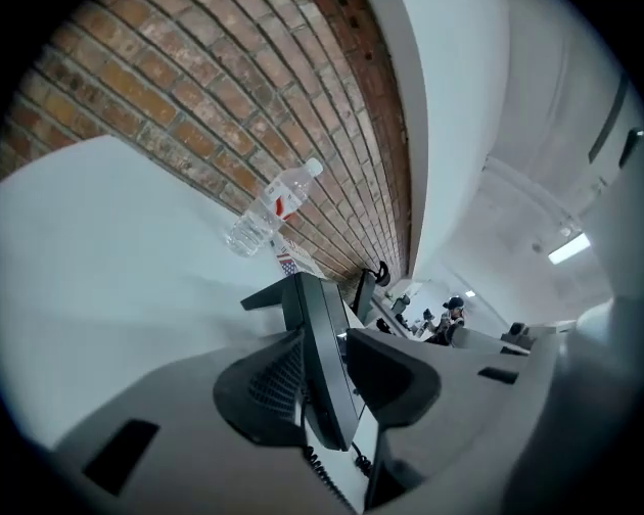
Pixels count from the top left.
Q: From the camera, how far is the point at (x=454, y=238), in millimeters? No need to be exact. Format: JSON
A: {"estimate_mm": 2492}
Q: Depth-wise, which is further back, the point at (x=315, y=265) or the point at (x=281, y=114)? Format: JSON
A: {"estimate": "point at (x=315, y=265)"}
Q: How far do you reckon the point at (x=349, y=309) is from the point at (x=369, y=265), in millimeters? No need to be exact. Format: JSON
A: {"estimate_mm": 775}
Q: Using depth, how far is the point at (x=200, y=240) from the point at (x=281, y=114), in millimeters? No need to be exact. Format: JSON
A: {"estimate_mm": 351}
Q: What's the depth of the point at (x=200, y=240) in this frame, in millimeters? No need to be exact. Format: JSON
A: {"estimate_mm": 219}
